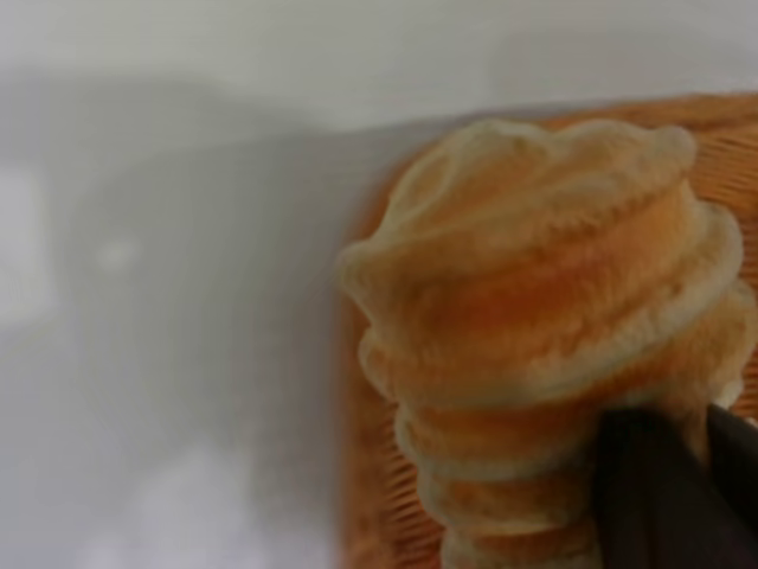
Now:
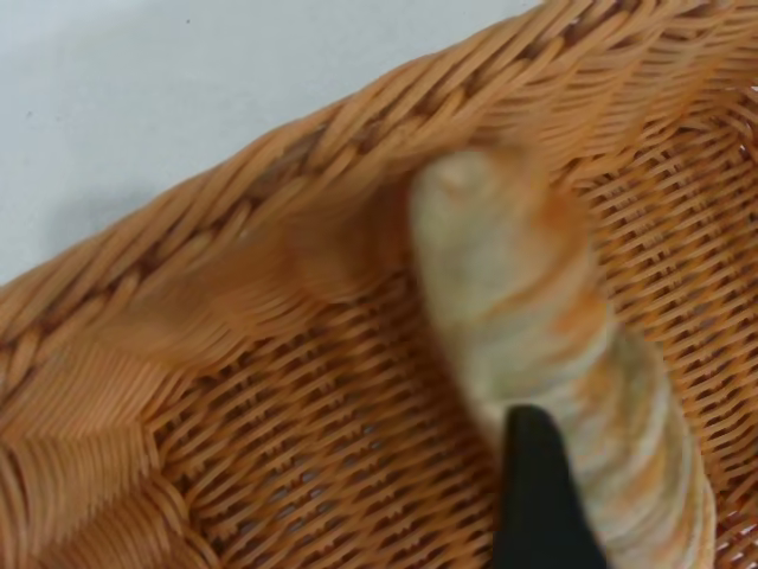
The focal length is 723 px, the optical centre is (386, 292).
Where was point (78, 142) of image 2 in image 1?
[381, 90]
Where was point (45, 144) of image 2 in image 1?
[361, 83]
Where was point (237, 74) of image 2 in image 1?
[490, 83]
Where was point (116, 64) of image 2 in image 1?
[421, 47]
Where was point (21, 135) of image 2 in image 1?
[349, 71]
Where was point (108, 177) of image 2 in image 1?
[389, 120]
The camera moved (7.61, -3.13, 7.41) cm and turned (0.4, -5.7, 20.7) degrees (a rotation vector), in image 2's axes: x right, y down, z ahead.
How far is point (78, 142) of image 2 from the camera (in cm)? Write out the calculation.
Match in image 1: (381, 90)
Lens distortion: small
With the camera's turn undone = (381, 90) rotated by (-0.4, 5.7, -20.7) degrees = (381, 97)
Parallax in x = 381 − 78 = 303 px
Pixels from centre = 381 − 386 = -5 px
Depth = (focal length × move right − pixels from centre × move ahead) ÷ parallax = (723 × 7.61 − (-5) × 7.41) ÷ 303 = (5502.03 − (-37.05)) ÷ 303 = 5539.08 ÷ 303 = 18.3 cm
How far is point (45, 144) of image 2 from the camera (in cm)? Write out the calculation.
Match in image 1: (361, 83)
Lens distortion: small
With the camera's turn undone = (361, 83) rotated by (-0.4, 5.7, -20.7) degrees = (360, 98)
Parallax in x = 360 − 45 = 315 px
Pixels from centre = 360 − 386 = -26 px
Depth = (focal length × move right − pixels from centre × move ahead) ÷ parallax = (723 × 7.61 − (-26) × 7.41) ÷ 315 = (5502.03 − (-192.66)) ÷ 315 = 5694.69 ÷ 315 = 18.1 cm
